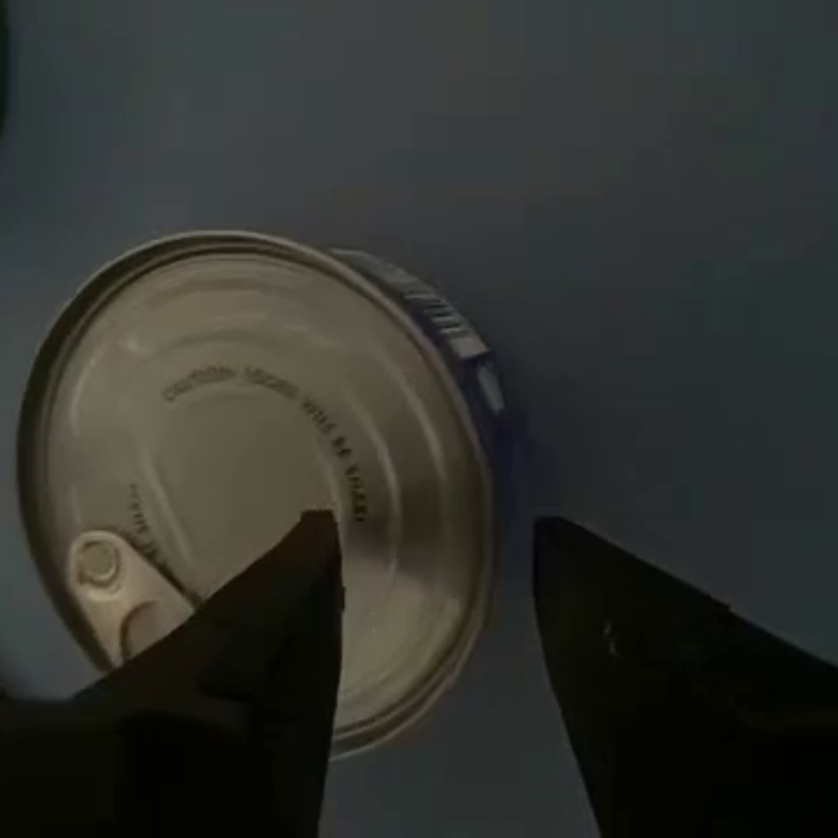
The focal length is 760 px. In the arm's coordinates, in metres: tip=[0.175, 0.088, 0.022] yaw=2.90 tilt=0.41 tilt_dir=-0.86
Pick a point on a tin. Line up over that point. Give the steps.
Tin: at (264, 385)
Where the gripper would land: (451, 554)
Error right in the picture ≈ -0.030 m
Error up in the picture ≈ 0.024 m
Picture right, in the arm's axes = (cos(yaw), sin(yaw)) = (cos(2.90), sin(2.90)) = (-0.971, 0.239)
Picture up, in the arm's axes = (-sin(yaw), cos(yaw)) = (-0.239, -0.971)
Move = error right · picture right + error up · picture up = -0.030 · (-0.971, 0.239) + 0.024 · (-0.239, -0.971) = (0.023, -0.030) m
Target = tip + move = (0.175, 0.088) + (0.023, -0.030) = (0.198, 0.058) m
Distance to move = √(0.023² + (-0.030)²) = 0.038 m
Lined up before moving (within 0.02 m)? 0.038 ≥ 0.02, so no
